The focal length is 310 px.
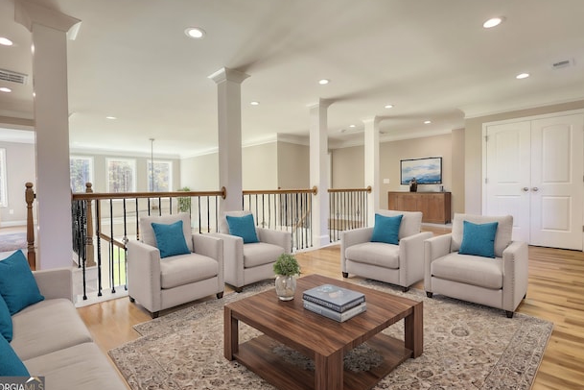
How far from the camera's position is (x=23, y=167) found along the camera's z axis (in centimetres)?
909

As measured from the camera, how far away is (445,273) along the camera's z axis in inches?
114

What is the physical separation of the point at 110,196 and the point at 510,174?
6.26 metres

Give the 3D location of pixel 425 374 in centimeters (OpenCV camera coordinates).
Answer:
(80, 107, 186)

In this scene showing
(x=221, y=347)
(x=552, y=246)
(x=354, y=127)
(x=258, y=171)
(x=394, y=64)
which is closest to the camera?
(x=221, y=347)

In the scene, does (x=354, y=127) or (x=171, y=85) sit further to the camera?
(x=354, y=127)

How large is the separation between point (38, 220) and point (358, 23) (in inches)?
127

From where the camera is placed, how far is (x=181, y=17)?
8.60 ft

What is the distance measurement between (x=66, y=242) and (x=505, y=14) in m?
4.27

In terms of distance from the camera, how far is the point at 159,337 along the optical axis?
7.62 ft

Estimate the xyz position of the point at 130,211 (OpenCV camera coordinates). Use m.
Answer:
(-5.76, 0.60, 10.99)

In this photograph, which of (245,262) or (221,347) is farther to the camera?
(245,262)

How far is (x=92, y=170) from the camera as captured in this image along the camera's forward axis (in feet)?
34.0

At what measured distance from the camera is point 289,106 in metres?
5.48

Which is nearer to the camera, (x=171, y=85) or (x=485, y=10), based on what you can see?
(x=485, y=10)

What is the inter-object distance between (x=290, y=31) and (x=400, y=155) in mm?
6558

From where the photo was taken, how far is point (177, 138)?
29.4 ft

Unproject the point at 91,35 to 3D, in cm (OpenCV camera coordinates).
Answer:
(-189, -151, 288)

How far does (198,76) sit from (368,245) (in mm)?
3038

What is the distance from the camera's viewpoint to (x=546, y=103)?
203 inches

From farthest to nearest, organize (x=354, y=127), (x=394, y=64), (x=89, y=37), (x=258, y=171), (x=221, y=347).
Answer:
(x=258, y=171), (x=354, y=127), (x=394, y=64), (x=89, y=37), (x=221, y=347)

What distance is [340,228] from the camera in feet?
26.9

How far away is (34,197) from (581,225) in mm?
7535
